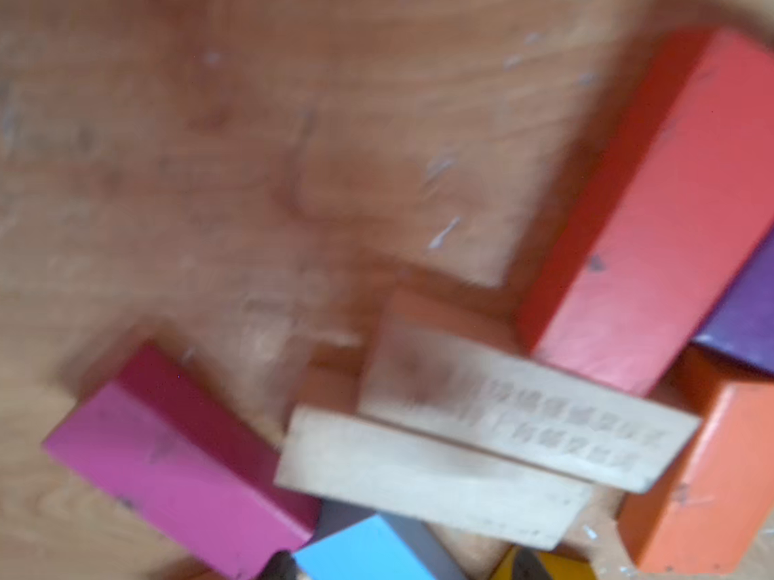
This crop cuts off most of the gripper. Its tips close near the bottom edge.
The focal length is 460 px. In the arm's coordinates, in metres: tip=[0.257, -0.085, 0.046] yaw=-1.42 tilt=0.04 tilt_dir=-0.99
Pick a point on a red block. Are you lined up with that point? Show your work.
Red block: at (730, 124)
Spot straight below the gripper: (399, 492)
Error right in the image ≈ 0.058 m
Error up in the image ≈ 0.080 m
Image right, in the arm's axes = (cos(yaw), sin(yaw)) = (cos(-1.42), sin(-1.42)) = (0.150, -0.989)
Image up, in the arm's axes = (-sin(yaw), cos(yaw)) = (0.989, 0.150)
Move = error right × image right + error up × image up = 0.058 × (0.150, -0.989) + 0.080 × (0.989, 0.150) = (0.088, -0.045) m
New position = tip + move = (0.257, -0.085) + (0.088, -0.045) = (0.345, -0.130) m
Length of the move = √(0.088² + (-0.045)²) = 0.099 m
Lined up (within 0.02 m)? 0.099 ≥ 0.02, so no
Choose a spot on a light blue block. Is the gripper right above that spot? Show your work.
Light blue block: at (378, 562)
Spot straight below the gripper: (399, 492)
Error right in the image ≈ -0.006 m
Error up in the image ≈ -0.023 m
Image right, in the arm's axes = (cos(yaw), sin(yaw)) = (cos(-1.42), sin(-1.42)) = (0.150, -0.989)
Image up, in the arm's axes = (-sin(yaw), cos(yaw)) = (0.989, 0.150)
Move = error right × image right + error up × image up = -0.006 × (0.150, -0.989) + (-0.023) × (0.989, 0.150) = (-0.024, 0.002) m
New position = tip + move = (0.257, -0.085) + (-0.024, 0.002) = (0.233, -0.083) m
Length of the move = √((-0.024)² + 0.002²) = 0.024 m
Lined up (within 0.02 m)? 0.024 ≥ 0.02, so no
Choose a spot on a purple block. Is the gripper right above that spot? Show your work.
Purple block: at (152, 440)
Spot straight below the gripper: (399, 492)
Error right in the image ≈ -0.056 m
Error up in the image ≈ 0.018 m
Image right, in the arm's axes = (cos(yaw), sin(yaw)) = (cos(-1.42), sin(-1.42)) = (0.150, -0.989)
Image up, in the arm's axes = (-sin(yaw), cos(yaw)) = (0.989, 0.150)
Move = error right × image right + error up × image up = -0.056 × (0.150, -0.989) + 0.018 × (0.989, 0.150) = (0.009, 0.058) m
New position = tip + move = (0.257, -0.085) + (0.009, 0.058) = (0.266, -0.027) m
Length of the move = √(0.009² + 0.058²) = 0.059 m
Lined up (within 0.02 m)? 0.059 ≥ 0.02, so no
